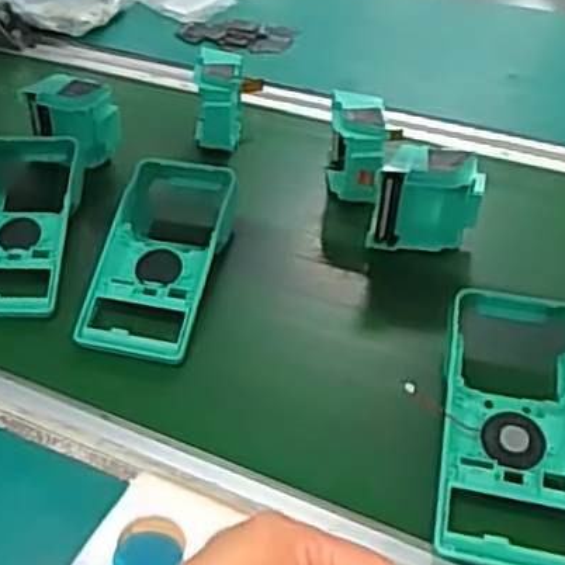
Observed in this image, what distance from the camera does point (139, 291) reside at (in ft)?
2.06

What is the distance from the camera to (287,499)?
51.5 cm

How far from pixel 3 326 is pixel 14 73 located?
528 mm

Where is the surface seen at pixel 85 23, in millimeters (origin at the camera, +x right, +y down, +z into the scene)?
(-227, -299, 956)

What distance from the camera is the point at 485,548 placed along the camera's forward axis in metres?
0.49

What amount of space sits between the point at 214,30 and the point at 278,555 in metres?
0.82

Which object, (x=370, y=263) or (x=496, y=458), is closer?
(x=496, y=458)

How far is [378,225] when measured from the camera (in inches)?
27.43

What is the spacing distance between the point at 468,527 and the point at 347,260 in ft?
0.86

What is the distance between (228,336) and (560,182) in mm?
363

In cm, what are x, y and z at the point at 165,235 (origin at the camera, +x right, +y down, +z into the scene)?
(-10.1, -4.0, 71.9)

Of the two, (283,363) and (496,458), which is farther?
(283,363)

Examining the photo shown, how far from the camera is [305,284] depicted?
68.6cm

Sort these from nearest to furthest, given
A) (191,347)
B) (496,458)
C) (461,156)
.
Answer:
(496,458) < (191,347) < (461,156)

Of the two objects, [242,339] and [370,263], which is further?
[370,263]

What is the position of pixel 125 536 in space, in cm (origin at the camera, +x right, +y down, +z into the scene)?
(-8.2, 13.2, 44.1)

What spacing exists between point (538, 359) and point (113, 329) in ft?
0.95

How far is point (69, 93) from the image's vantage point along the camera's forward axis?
2.458ft

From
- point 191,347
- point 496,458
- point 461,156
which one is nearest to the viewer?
point 496,458

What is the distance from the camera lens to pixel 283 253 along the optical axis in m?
0.71

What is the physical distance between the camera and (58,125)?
30.80 inches

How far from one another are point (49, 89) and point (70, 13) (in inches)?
9.31

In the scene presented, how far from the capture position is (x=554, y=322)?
2.006ft
